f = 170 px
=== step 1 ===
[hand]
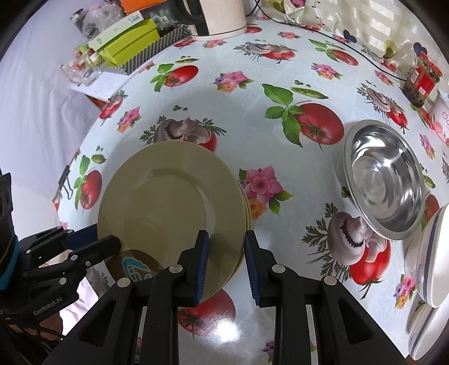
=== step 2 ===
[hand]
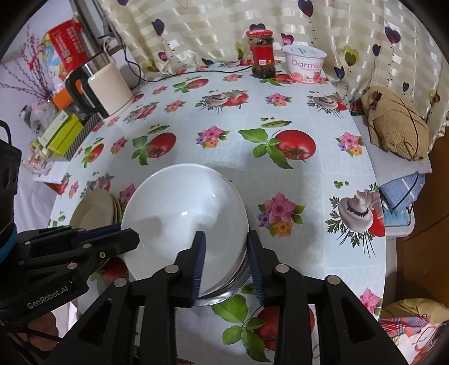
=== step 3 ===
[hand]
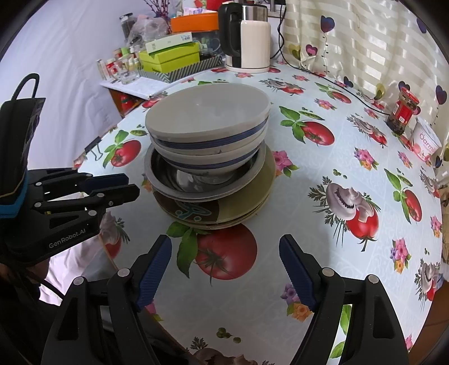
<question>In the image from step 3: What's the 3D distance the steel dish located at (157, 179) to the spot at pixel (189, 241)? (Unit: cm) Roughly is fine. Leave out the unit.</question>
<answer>8</answer>
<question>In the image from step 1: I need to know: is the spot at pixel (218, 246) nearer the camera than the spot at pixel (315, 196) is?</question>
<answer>yes</answer>
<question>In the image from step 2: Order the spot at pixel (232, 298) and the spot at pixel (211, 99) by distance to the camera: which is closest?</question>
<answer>spot at pixel (232, 298)</answer>
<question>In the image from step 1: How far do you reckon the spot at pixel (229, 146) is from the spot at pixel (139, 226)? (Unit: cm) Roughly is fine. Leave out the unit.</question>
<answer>13</answer>
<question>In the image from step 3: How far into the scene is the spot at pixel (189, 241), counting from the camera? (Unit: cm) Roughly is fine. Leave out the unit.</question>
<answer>18</answer>
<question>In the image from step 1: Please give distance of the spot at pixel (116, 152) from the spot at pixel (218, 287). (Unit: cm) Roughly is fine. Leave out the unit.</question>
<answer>24</answer>
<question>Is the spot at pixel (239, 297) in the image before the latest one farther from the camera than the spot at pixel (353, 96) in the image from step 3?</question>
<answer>no</answer>
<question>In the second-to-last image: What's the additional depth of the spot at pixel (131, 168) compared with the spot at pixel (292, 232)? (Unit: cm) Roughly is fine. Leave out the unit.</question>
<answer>11</answer>
